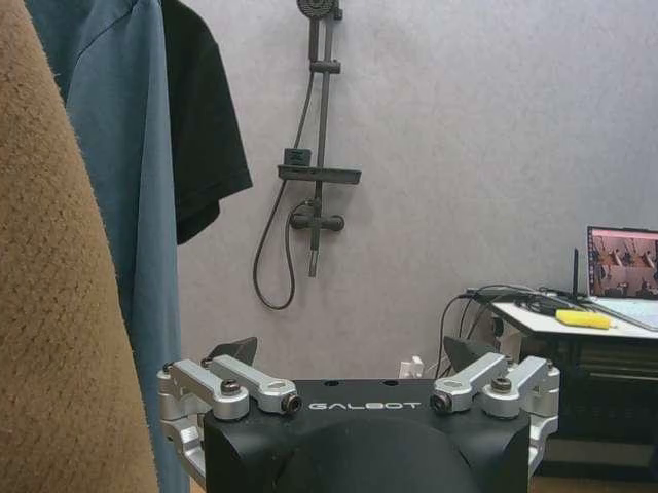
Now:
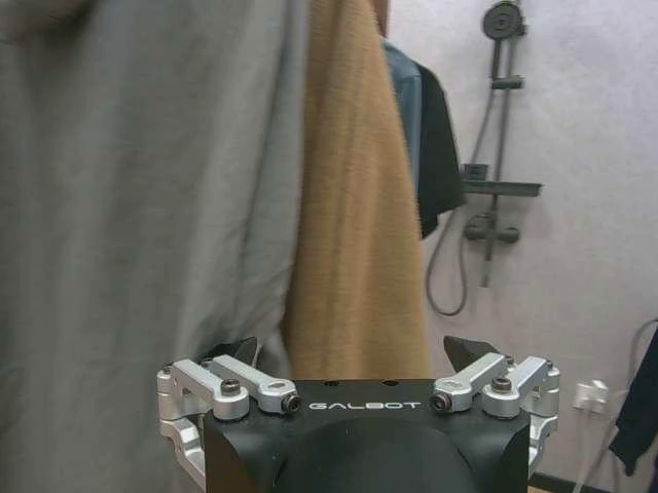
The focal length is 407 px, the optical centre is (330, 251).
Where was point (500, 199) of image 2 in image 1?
[324, 186]
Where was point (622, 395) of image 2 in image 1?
[433, 369]
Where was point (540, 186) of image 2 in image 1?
[360, 173]
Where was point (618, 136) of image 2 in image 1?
[425, 127]
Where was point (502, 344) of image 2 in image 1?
[333, 333]
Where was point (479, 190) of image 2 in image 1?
[303, 176]
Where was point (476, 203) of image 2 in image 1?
[300, 190]
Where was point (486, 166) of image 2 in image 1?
[309, 152]
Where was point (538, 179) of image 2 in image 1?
[358, 166]
